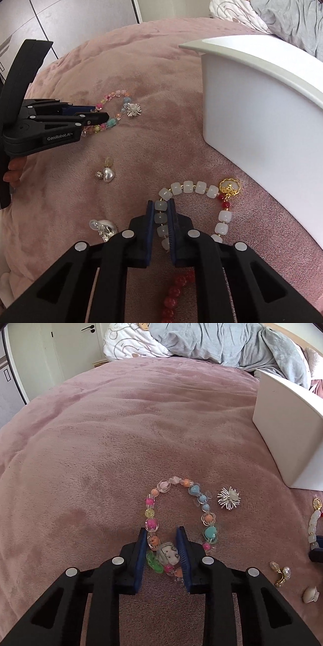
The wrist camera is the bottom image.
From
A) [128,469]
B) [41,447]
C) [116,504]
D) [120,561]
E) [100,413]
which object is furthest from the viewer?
[100,413]

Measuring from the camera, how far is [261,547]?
96mm

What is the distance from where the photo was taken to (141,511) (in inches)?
4.68

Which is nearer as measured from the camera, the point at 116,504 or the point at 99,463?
the point at 116,504

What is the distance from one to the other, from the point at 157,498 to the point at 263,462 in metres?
0.13

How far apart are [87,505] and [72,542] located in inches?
1.37

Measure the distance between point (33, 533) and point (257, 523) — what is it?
20.5cm

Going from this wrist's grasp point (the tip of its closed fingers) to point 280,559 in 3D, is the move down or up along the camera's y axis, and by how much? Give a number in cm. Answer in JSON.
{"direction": "down", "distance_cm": 1.8}

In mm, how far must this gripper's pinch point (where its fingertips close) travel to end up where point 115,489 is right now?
55

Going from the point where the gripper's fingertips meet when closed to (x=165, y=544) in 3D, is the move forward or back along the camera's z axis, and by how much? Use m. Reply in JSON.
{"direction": "back", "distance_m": 0.024}

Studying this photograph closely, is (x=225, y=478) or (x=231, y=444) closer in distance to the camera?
(x=225, y=478)

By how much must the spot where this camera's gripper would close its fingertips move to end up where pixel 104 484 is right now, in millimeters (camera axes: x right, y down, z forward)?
(-50, -43, 4)

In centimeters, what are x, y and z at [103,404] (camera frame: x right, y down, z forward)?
(-10.2, -14.3, 23.0)

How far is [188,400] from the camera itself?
10.10 inches

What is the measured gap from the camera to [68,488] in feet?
0.42

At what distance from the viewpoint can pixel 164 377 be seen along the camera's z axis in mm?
343

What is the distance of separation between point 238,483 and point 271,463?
70mm

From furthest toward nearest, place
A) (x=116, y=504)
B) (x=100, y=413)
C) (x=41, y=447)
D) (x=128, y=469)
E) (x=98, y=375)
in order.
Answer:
(x=98, y=375), (x=100, y=413), (x=41, y=447), (x=128, y=469), (x=116, y=504)

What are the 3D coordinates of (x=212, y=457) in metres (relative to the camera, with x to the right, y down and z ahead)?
(0.054, -0.029, 0.153)

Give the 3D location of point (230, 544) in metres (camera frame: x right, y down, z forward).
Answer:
(0.053, 0.045, 0.102)

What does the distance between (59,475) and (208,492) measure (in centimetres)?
15.3

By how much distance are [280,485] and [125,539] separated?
0.540ft

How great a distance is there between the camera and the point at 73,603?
0.140 feet

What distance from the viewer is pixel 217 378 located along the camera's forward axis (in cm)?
38.0

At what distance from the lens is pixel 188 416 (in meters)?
0.21

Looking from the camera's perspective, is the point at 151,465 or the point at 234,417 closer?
the point at 151,465

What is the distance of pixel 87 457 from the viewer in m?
0.15
